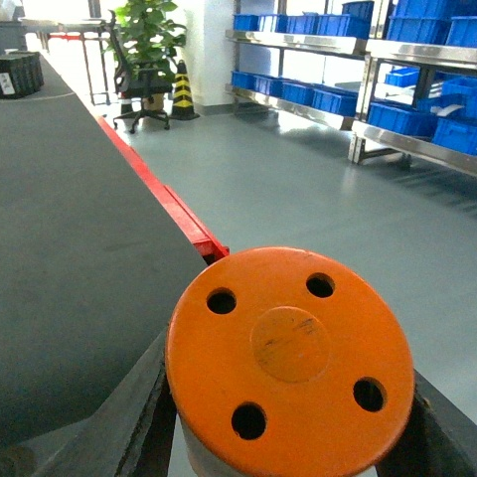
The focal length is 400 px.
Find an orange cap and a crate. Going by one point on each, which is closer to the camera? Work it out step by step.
Orange cap: pixel (289, 362), depth ≈ 6.8 cm
Crate: pixel (415, 32), depth ≈ 246.5 cm
Depths: 6.8 < 246.5
Closer: orange cap
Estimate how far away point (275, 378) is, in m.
0.067
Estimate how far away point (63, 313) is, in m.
0.428
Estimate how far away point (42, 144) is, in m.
0.952
